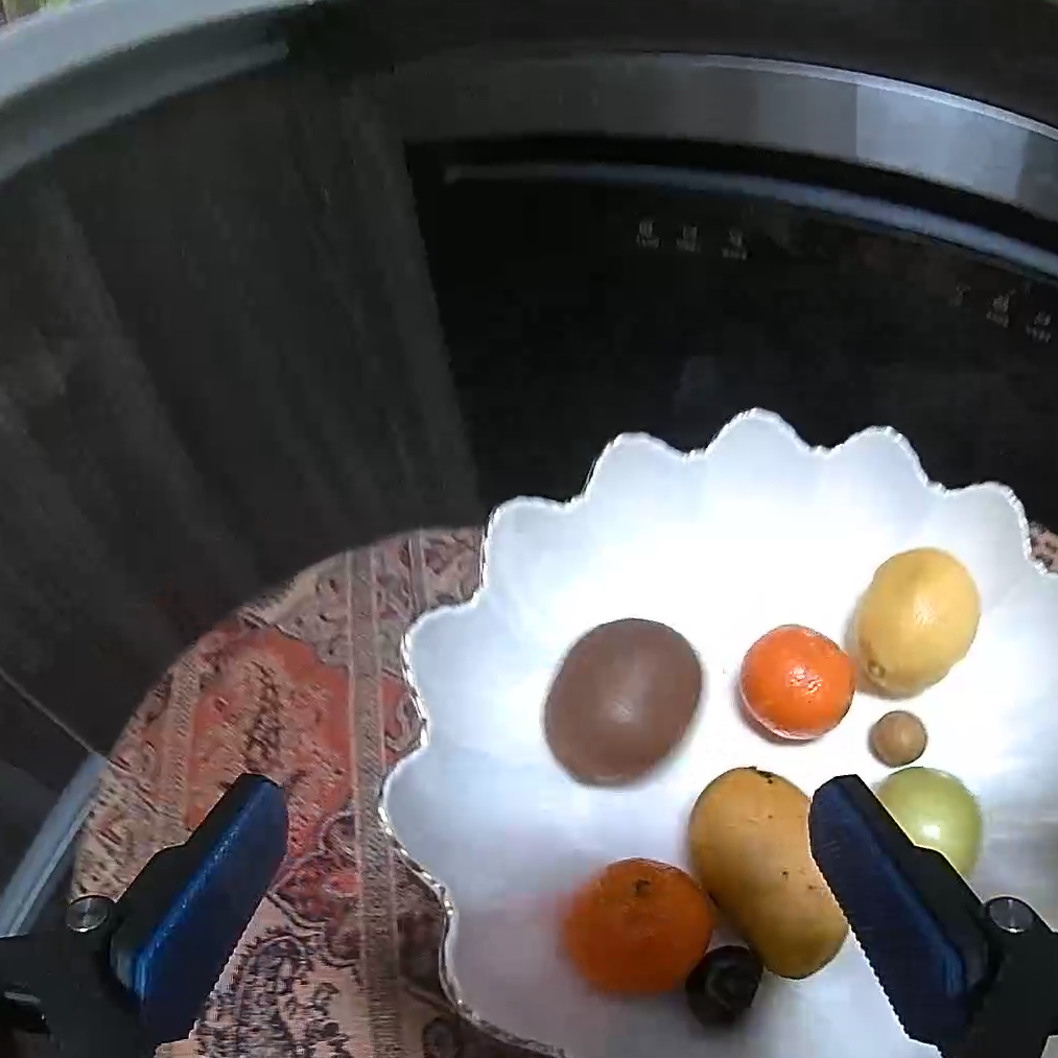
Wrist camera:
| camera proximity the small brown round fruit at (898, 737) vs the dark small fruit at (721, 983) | The dark small fruit |
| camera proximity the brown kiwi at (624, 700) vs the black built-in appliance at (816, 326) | The brown kiwi |
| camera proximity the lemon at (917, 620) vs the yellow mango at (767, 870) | The yellow mango |
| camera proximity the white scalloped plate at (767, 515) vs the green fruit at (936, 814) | The green fruit |
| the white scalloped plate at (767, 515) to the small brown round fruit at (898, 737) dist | 4.5 inches |
